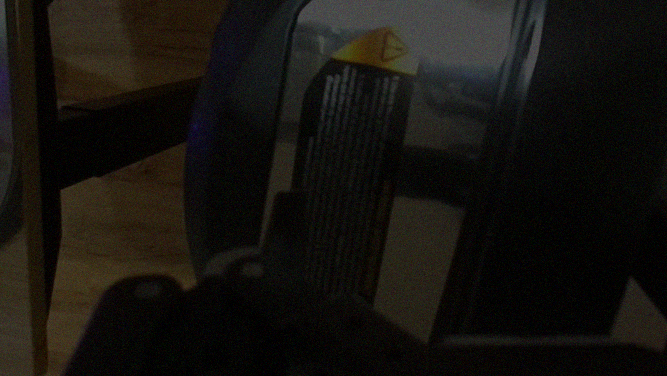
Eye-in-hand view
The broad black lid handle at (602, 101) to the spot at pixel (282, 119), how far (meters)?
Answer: 0.104
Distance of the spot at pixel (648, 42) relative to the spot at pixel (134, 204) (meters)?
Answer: 1.570
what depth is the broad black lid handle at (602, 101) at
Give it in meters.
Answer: 0.131
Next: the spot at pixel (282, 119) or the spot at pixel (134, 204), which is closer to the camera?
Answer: spot at pixel (282, 119)
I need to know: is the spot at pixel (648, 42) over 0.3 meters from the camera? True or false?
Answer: False.
